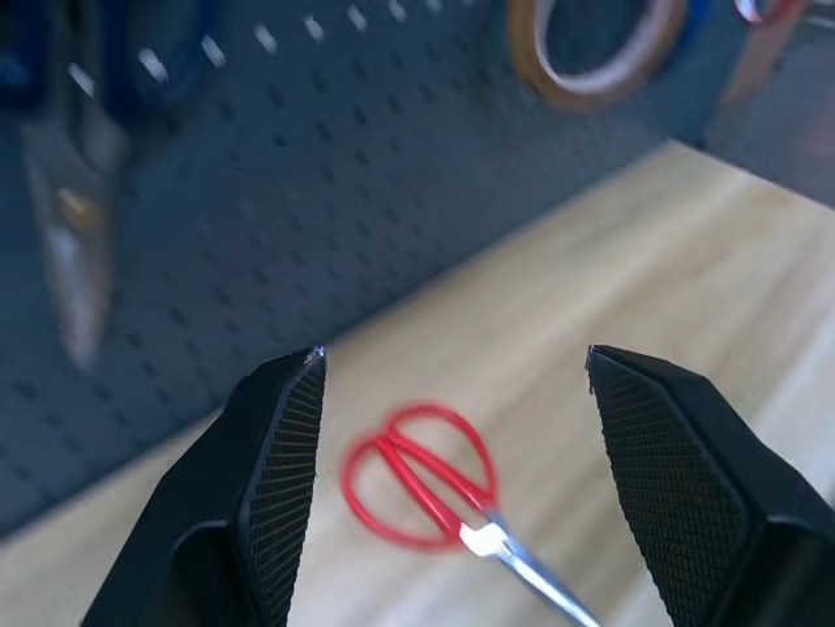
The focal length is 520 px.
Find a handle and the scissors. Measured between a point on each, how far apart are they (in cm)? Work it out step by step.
Handle: pixel (393, 444), depth ≈ 31.1 cm
Scissors: pixel (491, 542), depth ≈ 27.8 cm
Offset across the image ≈ 7.1 cm
Depth offset = 31.1 − 27.8 = 3.3 cm
Distance = √(offset across the image² + depth offset²) = √(7.1² + 3.3²) = 7.8 cm
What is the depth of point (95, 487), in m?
0.297
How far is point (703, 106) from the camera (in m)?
0.596
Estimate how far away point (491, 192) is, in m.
0.393
